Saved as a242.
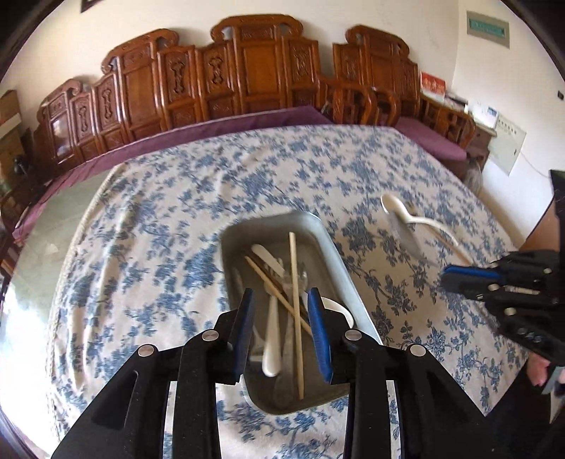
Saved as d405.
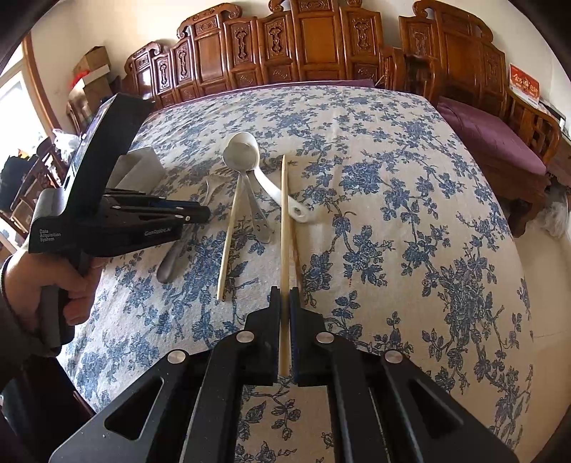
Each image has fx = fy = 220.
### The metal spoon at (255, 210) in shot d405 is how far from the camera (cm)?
23.0 cm

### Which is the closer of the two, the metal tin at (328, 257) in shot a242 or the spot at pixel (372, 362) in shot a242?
the spot at pixel (372, 362) in shot a242

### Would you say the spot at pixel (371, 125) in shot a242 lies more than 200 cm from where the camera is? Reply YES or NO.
NO

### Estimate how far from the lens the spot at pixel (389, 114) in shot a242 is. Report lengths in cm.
72.5 cm

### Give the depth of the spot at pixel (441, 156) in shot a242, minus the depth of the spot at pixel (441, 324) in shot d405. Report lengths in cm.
70.1 cm

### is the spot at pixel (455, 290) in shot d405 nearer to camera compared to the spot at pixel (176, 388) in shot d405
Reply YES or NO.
NO

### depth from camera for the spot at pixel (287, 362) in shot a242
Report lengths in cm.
20.1 cm

